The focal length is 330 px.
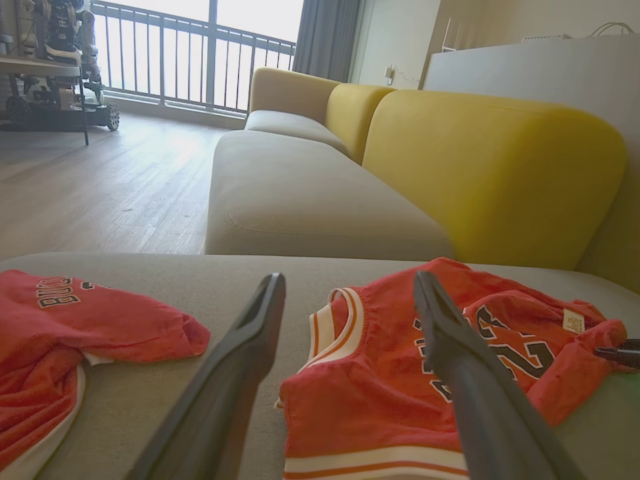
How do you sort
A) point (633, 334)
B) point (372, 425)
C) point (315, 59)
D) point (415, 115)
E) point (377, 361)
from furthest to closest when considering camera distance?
point (315, 59) → point (415, 115) → point (633, 334) → point (377, 361) → point (372, 425)

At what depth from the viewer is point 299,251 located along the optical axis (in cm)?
66.7

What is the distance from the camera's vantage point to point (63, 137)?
199.7 cm

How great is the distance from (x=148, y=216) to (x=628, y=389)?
1409mm

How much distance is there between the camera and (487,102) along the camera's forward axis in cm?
80.7

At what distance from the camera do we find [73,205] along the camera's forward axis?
1.264 m

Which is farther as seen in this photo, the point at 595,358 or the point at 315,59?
the point at 315,59

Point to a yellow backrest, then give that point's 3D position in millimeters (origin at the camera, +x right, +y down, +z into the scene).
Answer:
[493,166], at (395, -169, 713)

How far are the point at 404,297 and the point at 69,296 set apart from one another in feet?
0.981

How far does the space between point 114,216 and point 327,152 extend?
834 millimetres

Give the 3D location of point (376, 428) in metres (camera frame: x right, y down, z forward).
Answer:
(0.038, 0.129, 0.222)

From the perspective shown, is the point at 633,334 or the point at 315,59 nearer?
the point at 633,334

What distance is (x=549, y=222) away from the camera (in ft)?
2.275

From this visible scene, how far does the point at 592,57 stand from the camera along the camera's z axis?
767 mm

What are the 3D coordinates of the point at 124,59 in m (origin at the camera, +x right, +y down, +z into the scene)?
(-1.710, -1.583, 2.859)

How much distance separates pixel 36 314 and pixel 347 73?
3258mm

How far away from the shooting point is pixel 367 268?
1.524 ft

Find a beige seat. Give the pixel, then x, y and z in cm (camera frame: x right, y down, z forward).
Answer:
[306, 201], at (-3.2, -9.0, 74.9)

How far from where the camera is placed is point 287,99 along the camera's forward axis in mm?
2412
